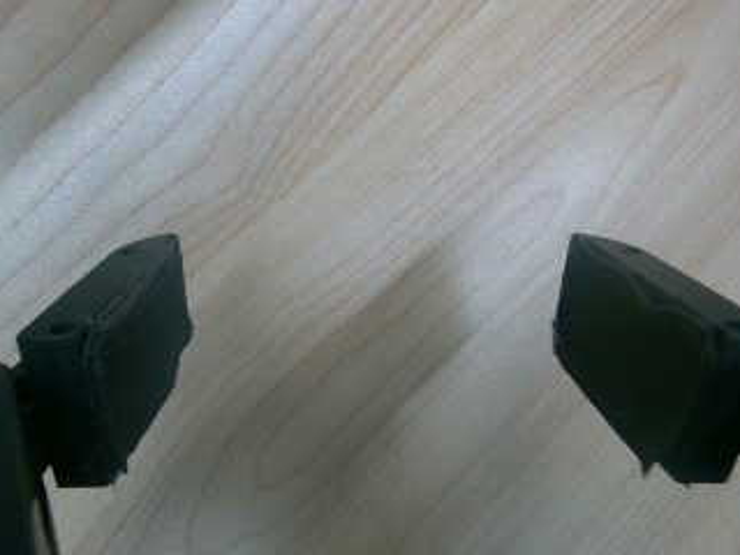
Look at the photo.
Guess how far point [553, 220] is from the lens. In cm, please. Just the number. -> 13.2
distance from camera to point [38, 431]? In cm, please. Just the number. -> 5.7
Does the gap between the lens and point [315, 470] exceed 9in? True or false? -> False
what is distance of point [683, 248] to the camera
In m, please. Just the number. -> 0.139
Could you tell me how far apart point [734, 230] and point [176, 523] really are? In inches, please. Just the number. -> 6.4
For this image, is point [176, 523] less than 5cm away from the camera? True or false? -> False
